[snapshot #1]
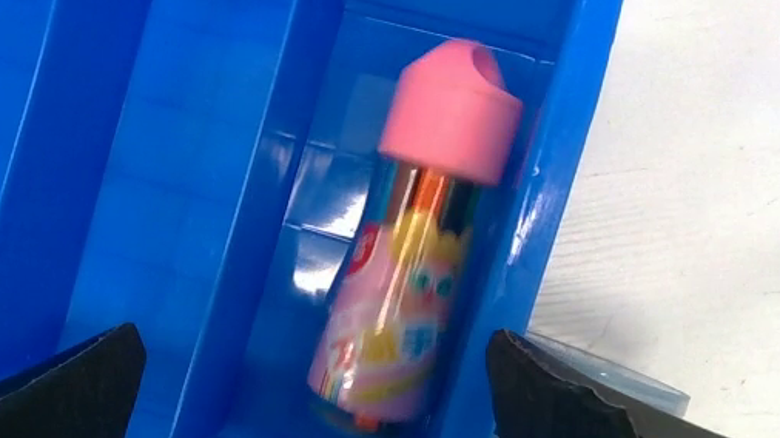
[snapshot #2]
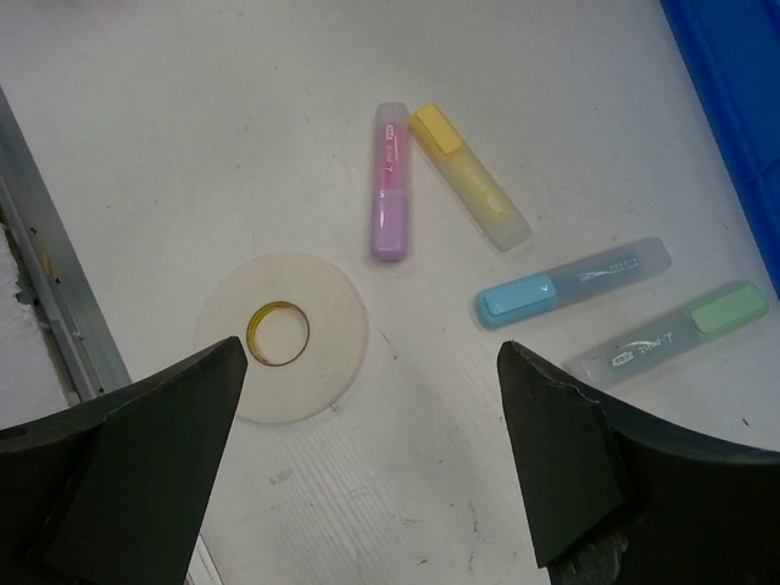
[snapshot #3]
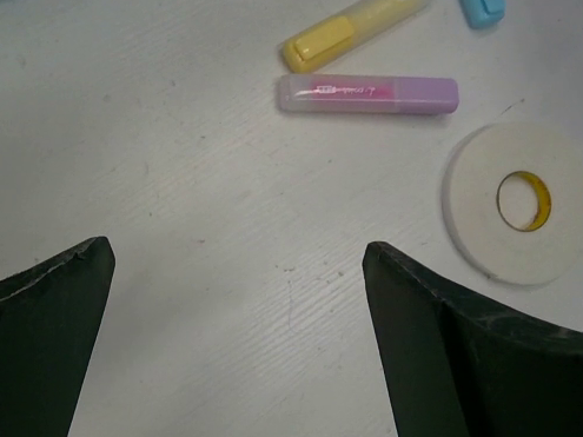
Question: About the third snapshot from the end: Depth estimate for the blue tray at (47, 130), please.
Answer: Roughly 21.3 cm.

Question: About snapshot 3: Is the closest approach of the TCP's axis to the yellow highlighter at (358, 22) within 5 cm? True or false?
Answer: False.

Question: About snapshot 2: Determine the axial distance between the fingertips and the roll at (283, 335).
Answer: Roughly 9.4 cm.

